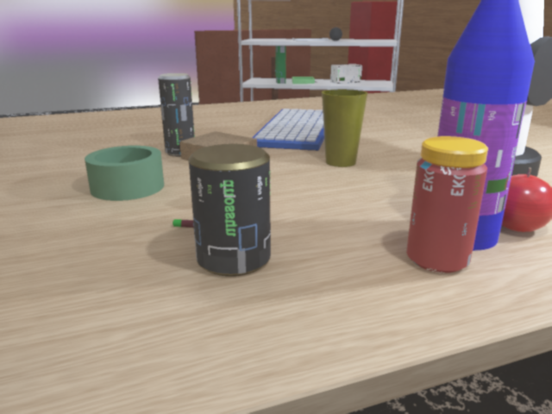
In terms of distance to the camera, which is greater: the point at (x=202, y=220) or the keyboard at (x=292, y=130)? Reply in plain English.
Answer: That's the keyboard at (x=292, y=130).
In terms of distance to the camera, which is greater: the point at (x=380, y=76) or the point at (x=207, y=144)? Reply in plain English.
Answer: That's the point at (x=380, y=76).
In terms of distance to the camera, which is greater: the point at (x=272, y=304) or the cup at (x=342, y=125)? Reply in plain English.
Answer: That's the cup at (x=342, y=125).
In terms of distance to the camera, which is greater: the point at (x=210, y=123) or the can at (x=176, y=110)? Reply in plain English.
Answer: That's the point at (x=210, y=123).
